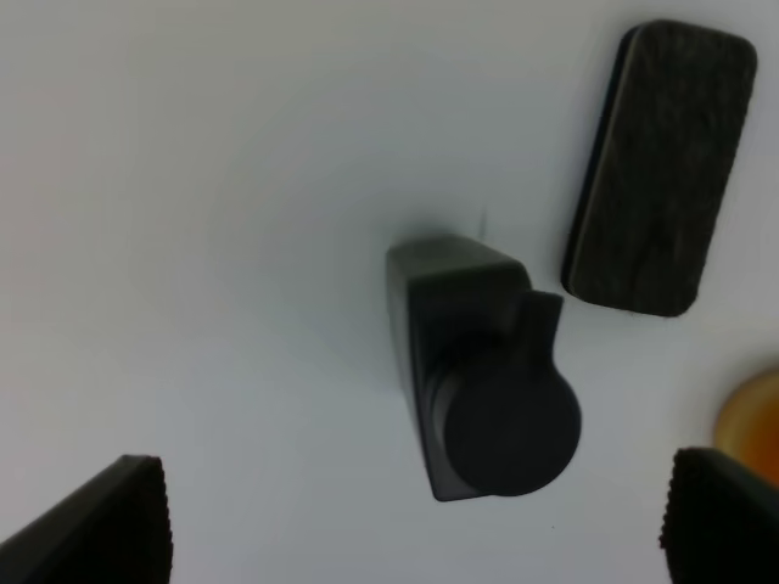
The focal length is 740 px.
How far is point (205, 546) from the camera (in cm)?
32.0
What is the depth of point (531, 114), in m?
0.30
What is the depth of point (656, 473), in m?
0.33
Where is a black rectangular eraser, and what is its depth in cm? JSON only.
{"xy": [683, 78], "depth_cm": 28.3}
